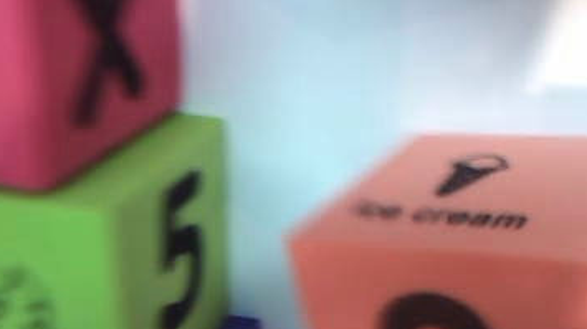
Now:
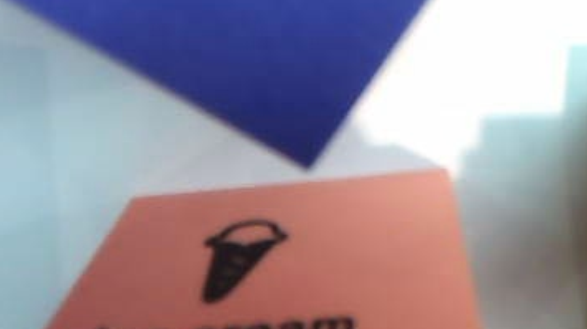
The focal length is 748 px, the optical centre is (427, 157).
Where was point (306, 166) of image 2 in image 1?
out of view
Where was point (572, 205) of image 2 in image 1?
out of view
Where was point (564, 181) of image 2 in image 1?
out of view
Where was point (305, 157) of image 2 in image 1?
out of view
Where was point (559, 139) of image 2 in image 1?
out of view
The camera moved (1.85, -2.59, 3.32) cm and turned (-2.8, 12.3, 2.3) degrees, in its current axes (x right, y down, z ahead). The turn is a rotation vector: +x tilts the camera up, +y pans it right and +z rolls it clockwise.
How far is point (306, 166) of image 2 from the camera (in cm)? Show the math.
Match in image 1: out of view, so can't triangulate
Estimated depth ~ 6.3 cm
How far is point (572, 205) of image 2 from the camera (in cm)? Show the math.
Match in image 1: out of view, so can't triangulate
Estimated depth ~ 12.2 cm
